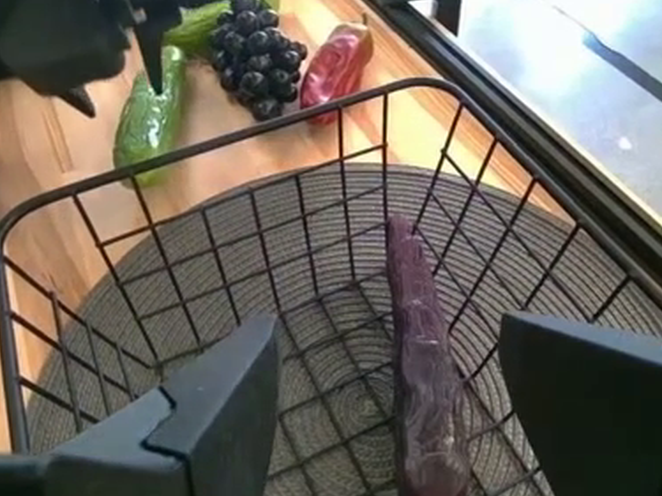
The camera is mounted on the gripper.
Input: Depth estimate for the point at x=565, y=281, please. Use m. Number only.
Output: 0.362
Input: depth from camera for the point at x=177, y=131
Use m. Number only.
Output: 0.450
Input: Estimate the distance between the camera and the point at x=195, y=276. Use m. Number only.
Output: 0.367
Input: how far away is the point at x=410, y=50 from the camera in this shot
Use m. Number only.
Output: 0.516
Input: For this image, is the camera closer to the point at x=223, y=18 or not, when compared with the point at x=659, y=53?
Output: Yep.
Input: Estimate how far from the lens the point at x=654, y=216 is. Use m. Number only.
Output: 0.373
